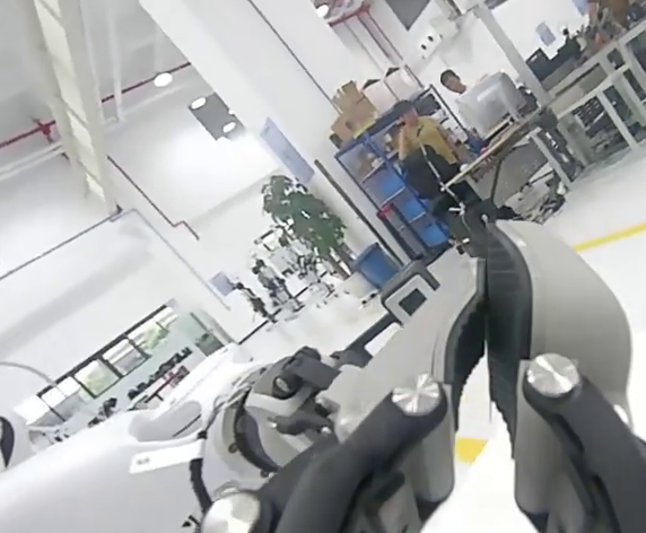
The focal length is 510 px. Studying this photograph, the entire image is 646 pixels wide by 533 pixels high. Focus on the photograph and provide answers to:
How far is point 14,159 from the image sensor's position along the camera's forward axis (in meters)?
7.384

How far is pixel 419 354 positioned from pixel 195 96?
7.367m

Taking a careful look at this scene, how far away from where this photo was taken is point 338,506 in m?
0.073

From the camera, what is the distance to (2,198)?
7.237 m

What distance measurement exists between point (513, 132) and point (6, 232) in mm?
5899

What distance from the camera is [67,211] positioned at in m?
7.467

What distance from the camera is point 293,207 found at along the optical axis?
19.131 ft

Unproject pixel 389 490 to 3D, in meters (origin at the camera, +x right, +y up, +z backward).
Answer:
(0.011, -0.034, -0.078)

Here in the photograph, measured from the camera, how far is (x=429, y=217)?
15.888 feet

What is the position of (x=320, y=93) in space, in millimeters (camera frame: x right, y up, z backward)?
(46, 1762, -5308)

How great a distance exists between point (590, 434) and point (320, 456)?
42mm

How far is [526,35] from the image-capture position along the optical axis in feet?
13.625

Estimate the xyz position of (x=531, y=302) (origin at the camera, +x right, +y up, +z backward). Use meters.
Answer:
(0.040, -0.007, -0.090)

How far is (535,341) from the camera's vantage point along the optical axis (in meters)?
0.088

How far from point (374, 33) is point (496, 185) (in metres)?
3.682

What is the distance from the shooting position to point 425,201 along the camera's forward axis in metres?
4.745
